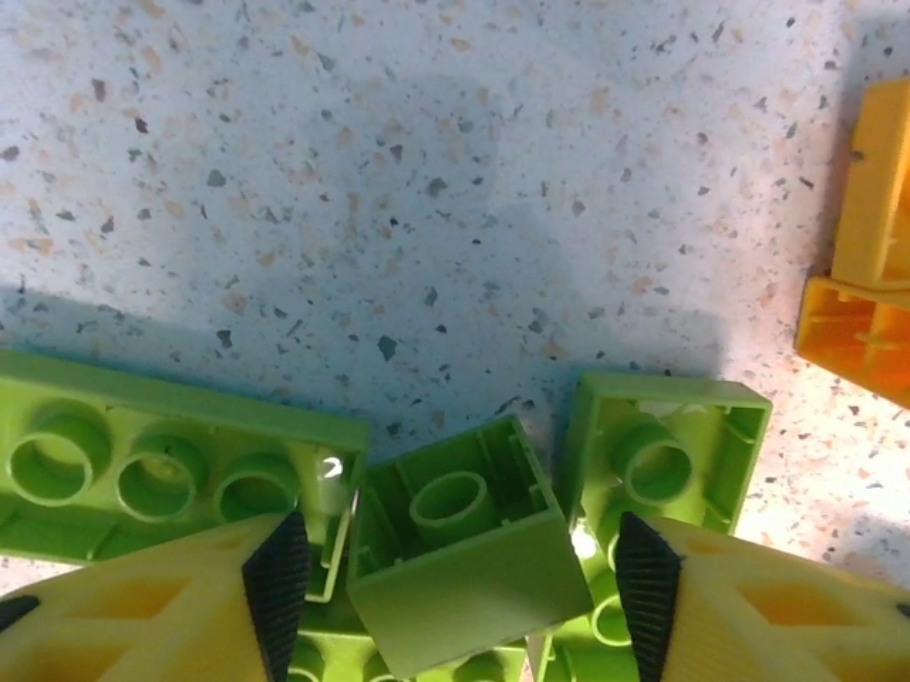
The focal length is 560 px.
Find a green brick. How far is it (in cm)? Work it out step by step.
Position in the image: (465, 567)
Opposite edges: (348, 588), (560, 510)
Apparent size = sqrt((560 - 348)**2 + (588 - 510)**2) = 226 px
True size ~ 3.1 cm
Distance from the camera = focal length * true size / apparent size = 560 * 3.1 / 226 = 7.7 cm
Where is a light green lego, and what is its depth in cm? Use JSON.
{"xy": [121, 462], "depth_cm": 8.9}
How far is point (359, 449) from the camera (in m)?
0.091
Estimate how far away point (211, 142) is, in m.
0.085
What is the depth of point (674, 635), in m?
0.070
